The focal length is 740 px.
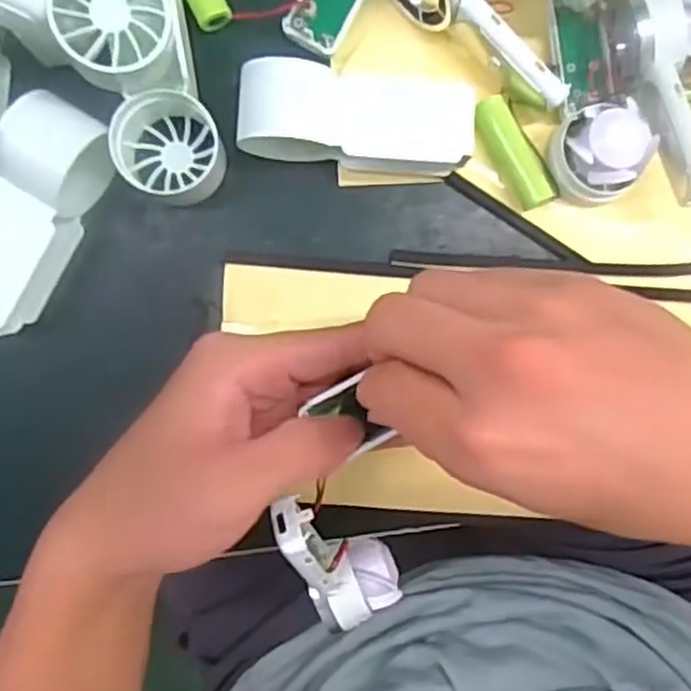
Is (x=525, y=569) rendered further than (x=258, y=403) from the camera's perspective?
Yes

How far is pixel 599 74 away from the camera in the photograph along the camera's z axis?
0.316 m

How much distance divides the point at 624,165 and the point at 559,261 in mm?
53

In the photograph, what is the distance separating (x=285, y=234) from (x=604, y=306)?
0.512 ft

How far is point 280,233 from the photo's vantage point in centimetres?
32.7

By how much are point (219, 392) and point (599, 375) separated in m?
0.131

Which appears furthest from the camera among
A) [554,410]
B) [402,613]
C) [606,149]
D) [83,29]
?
[402,613]

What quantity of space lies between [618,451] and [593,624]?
0.843 feet

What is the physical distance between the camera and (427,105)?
0.303 metres

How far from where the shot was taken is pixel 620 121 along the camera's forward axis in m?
0.289

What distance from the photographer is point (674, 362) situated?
0.206 m

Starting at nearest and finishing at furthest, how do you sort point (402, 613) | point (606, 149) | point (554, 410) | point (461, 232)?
1. point (554, 410)
2. point (606, 149)
3. point (461, 232)
4. point (402, 613)

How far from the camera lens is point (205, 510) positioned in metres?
0.261

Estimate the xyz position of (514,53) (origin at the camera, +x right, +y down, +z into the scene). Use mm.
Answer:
(69, -119, 298)

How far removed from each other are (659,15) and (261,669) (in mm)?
413

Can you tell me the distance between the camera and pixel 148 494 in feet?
0.873

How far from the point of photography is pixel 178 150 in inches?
12.65

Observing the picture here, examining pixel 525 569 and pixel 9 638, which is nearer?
pixel 9 638

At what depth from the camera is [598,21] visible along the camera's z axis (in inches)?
12.42

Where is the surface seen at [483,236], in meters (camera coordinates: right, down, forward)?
(0.061, -0.048, 0.326)

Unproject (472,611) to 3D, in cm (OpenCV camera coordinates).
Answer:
(7.4, 15.5, 42.6)

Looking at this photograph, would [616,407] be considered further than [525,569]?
No

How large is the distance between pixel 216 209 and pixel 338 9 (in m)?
0.099
